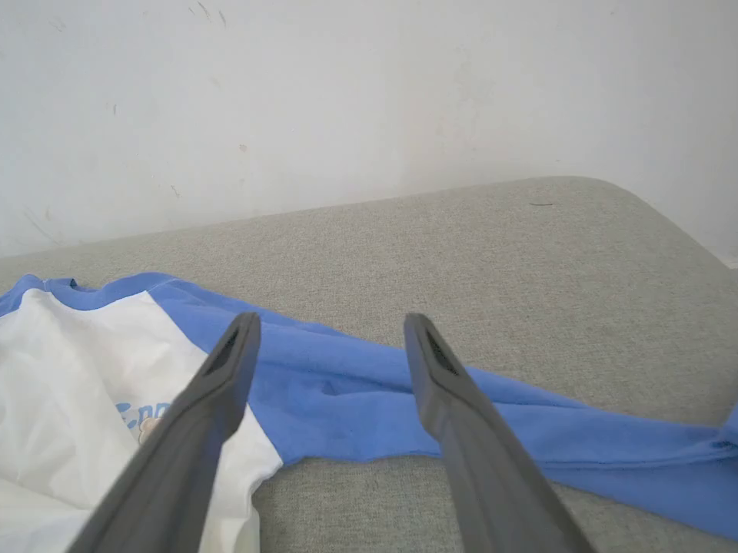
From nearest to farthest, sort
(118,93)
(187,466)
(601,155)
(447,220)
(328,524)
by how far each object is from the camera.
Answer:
(187,466) < (328,524) < (447,220) < (118,93) < (601,155)

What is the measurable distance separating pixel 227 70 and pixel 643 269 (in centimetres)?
48.8

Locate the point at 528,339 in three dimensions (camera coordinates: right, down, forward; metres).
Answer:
(0.103, 0.042, 0.258)

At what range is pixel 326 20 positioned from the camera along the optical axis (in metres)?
0.43

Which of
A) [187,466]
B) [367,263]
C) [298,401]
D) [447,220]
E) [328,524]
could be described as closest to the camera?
[187,466]

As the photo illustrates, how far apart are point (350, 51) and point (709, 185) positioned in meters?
0.59

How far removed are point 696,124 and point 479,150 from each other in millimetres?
302

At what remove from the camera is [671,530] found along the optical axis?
176mm

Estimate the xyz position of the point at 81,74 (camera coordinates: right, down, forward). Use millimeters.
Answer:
(-368, -260, 441)

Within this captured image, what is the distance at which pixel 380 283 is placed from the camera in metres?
0.31

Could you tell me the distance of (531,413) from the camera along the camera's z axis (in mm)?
195

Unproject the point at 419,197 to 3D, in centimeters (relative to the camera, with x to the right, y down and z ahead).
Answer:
(5.8, -9.3, 45.2)

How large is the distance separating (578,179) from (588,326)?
0.26 metres

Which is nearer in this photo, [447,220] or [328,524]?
[328,524]

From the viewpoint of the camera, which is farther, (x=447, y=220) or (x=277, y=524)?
(x=447, y=220)

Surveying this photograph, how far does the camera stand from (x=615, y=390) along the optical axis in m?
0.23

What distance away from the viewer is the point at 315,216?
0.43 m

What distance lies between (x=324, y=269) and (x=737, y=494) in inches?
10.91

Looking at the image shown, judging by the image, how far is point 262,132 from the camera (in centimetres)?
50.9

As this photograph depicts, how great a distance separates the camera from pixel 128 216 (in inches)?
22.75

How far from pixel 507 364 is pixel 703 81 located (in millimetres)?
536

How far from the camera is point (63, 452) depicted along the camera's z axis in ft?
0.69

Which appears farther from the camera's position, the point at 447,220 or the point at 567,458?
the point at 447,220
